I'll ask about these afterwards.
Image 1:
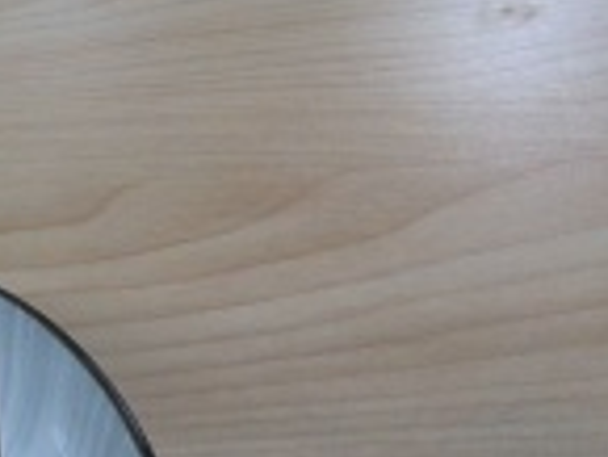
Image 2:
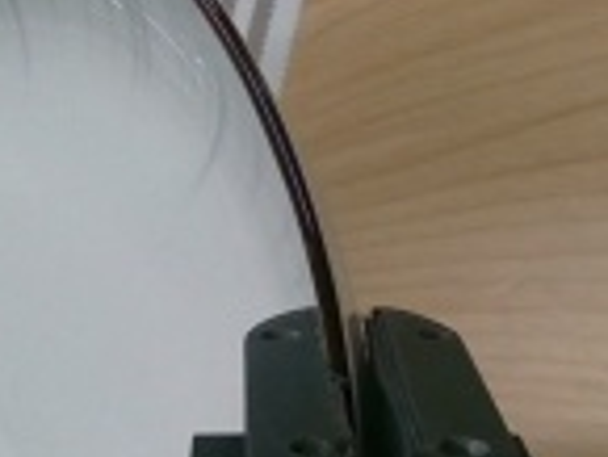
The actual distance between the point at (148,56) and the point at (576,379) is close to 11.8 centimetres.
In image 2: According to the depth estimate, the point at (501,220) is 23.2 centimetres from the camera.
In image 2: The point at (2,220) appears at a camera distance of 17.0 centimetres.
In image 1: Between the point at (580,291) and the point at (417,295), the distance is 3.5 centimetres.
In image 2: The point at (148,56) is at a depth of 13.9 centimetres.
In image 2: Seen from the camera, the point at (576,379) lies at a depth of 20.0 centimetres.
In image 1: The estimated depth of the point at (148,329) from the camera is 21.0 centimetres.
